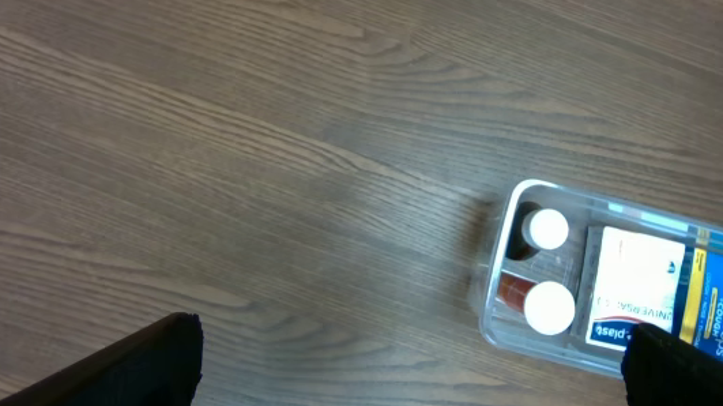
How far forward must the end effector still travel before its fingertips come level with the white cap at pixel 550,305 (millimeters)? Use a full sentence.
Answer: To be level with the white cap at pixel 550,305, the gripper must still advance 154 millimeters.
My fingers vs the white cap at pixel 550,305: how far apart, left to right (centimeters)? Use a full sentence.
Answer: The lateral offset of the white cap at pixel 550,305 from the gripper fingertips is 9 centimeters right.
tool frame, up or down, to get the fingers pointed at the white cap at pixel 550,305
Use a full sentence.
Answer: In the end effector's frame, the vertical direction toward the white cap at pixel 550,305 is down.
